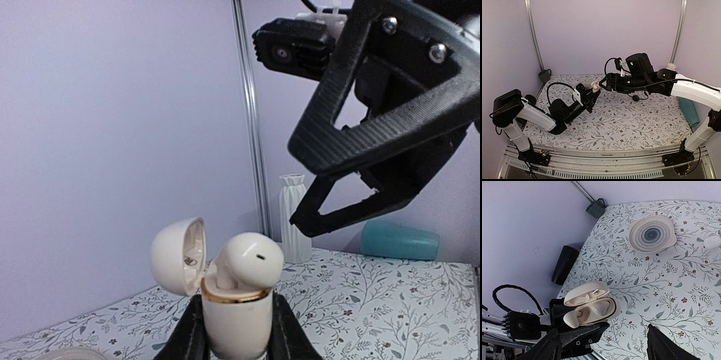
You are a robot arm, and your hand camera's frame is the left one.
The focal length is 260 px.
Q: What's the difference between how far pixel (165, 74) is and how far the open charging case located at (235, 322) is from the camera?
(A) 37 centimetres
(B) 59 centimetres
A: (B) 59 centimetres
Q: What depth does the camera see pixel (258, 105) at?
(A) 88 centimetres
(B) 160 centimetres
A: (A) 88 centimetres
Q: Taking pixel (46, 112) as the reference, how far behind it is pixel (140, 201) in depth?
(A) 17 centimetres
(B) 11 centimetres
A: (A) 17 centimetres
Q: What's the distance from my viewpoint to pixel (36, 168)?
(A) 64 centimetres
(B) 42 centimetres
A: (B) 42 centimetres
Q: Q: distance between pixel (321, 308) and the open charging case located at (235, 322)?
(A) 47 centimetres
(B) 96 centimetres
A: (A) 47 centimetres
